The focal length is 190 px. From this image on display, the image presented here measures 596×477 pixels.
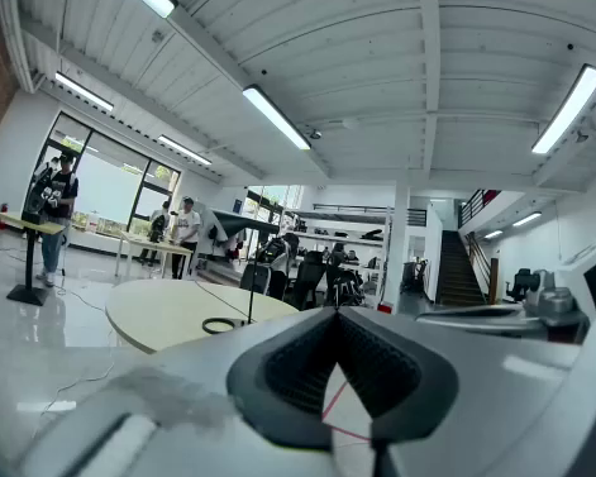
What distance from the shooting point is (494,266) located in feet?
9.118

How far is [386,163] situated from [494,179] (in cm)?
171.2

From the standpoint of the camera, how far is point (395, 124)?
5.578 feet

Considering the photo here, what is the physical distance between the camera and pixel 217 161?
3.716 m

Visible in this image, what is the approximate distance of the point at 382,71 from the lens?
1.104 m

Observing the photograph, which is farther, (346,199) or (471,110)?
(346,199)

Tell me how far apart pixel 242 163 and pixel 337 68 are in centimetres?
273.0

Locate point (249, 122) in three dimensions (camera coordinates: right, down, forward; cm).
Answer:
(-69.7, -154.4, 228.3)

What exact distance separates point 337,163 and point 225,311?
279.6cm

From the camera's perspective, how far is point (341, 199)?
493.5 centimetres

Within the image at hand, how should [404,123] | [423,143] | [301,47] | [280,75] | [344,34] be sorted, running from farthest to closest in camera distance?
[423,143] > [404,123] > [280,75] > [301,47] > [344,34]

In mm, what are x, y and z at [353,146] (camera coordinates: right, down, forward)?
(747, -1263, 2332)

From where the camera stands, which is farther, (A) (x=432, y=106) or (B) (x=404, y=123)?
(B) (x=404, y=123)

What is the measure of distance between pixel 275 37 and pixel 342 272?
2310 millimetres

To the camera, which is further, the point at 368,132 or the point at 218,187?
the point at 218,187

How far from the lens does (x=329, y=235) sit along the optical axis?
2.786m

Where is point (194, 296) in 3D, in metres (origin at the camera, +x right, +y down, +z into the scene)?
(-0.536, 0.308, 0.953)

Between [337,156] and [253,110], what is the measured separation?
139.5 cm

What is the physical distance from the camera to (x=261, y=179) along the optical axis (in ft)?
13.023

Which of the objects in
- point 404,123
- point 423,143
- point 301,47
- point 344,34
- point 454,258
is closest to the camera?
point 344,34

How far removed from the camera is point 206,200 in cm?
442.3

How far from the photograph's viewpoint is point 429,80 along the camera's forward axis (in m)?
0.943

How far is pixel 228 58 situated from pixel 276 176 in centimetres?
261.2
